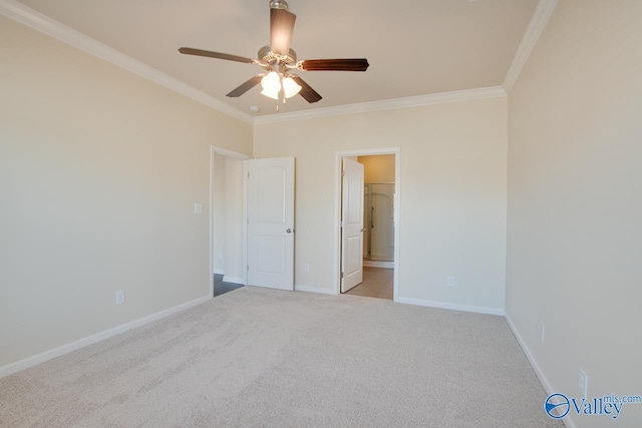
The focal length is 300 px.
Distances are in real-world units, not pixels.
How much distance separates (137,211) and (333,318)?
2.40m

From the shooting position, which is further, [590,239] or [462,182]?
[462,182]

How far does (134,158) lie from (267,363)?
7.85ft

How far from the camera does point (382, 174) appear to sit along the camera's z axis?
6.86m

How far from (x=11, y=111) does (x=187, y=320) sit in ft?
7.74

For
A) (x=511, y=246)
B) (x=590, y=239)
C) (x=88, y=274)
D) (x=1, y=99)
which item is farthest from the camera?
(x=511, y=246)

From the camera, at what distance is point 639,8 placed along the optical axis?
45.4 inches

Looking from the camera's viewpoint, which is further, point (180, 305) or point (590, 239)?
point (180, 305)

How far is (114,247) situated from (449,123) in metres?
4.00

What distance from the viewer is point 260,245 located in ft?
15.7

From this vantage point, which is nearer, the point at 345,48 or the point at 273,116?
the point at 345,48

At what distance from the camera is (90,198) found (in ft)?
8.89

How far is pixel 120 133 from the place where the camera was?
2.95m

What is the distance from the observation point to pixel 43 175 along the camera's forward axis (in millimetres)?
2389

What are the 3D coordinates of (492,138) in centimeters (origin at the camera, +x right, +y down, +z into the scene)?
(205, -90, 362)

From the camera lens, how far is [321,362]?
97.1 inches

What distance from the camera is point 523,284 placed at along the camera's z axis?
2766mm

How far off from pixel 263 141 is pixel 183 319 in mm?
2870

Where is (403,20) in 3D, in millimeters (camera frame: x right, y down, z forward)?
(640, -1496, 2334)

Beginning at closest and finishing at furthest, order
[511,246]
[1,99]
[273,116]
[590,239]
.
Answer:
[590,239], [1,99], [511,246], [273,116]

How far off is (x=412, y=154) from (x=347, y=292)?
2227 millimetres

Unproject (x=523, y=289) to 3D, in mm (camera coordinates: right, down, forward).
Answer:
(1849, 688, 2762)

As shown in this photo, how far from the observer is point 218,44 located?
2.72 metres
